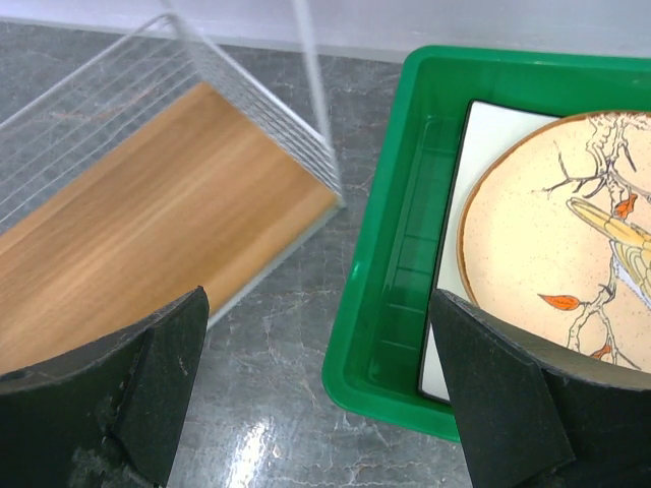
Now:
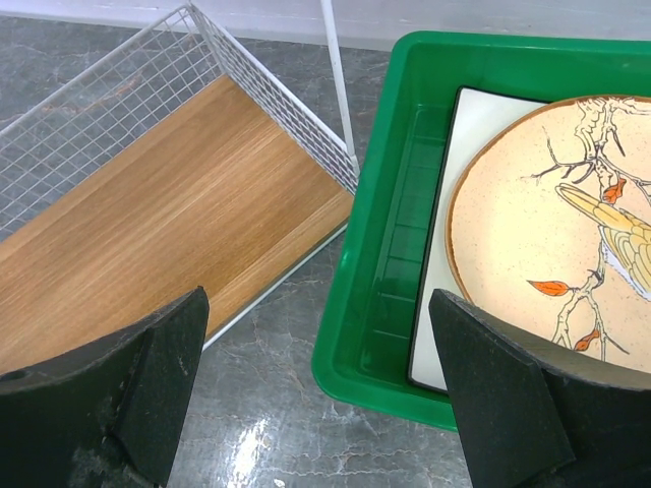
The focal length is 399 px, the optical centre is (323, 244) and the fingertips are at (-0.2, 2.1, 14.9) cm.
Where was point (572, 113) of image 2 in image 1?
[583, 128]
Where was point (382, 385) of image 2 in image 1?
[392, 396]
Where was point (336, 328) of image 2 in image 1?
[349, 340]
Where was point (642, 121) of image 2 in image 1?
out of view
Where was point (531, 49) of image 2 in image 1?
[544, 65]
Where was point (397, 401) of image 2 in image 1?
[407, 412]
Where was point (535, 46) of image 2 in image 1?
[548, 62]
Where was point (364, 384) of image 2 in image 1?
[374, 395]
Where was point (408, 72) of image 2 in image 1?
[419, 85]
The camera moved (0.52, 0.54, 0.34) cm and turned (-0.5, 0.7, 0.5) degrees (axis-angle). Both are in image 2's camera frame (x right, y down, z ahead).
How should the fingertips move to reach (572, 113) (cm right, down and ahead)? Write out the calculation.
In image 1: (583, 128)
Lens distortion: small
Corrected for the turn = (583, 128) rotated by (0.5, -0.7, -0.5) degrees = (576, 123)
Shift in y = 123 − 113 = 10 px
Pixels from centre = 123 − 244 = -121 px
Depth = (focal length × move down − pixels from centre × move ahead) ÷ shift = (399 × 0.54 − (-121) × 0.34) ÷ 10 = (215.46 − (-41.14)) ÷ 10 = 256.6 ÷ 10 = 25.7 cm
Right of the camera ≈ 16.3 cm
Down from the camera ≈ -8.6 cm
Offset = (right, down, depth) − fingertips = (16.3, -8.6, 25.7) − (-0.2, 2.1, 14.9) = (16.5, -10.7, 10.8) cm
Would the fingertips close on that exact spot? no
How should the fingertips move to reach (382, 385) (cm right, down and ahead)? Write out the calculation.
In image 1: (392, 396)
Lens distortion: small
Corrected for the turn = (392, 396) rotated by (0.5, -0.7, -0.5) degrees = (388, 391)
Shift in x = 388 − 382 = 6 px, too small to triangulate
Estimated depth ≈ 21.0 cm
Right of the camera = (x − centre x) × depth ÷ focal length = (382 − 323) × 21.0 ÷ 399 = 3.1 cm
Down from the camera = (y − centre y) × depth ÷ focal length = (385 − 244) × 21.0 ÷ 399 = 7.4 cm
Offset = (right, down, depth) − fingertips = (3.1, 7.4, 21.0) − (-0.2, 2.1, 14.9) = (3.3, 5.3, 6.1) cm
Would the fingertips close on that exact spot? no
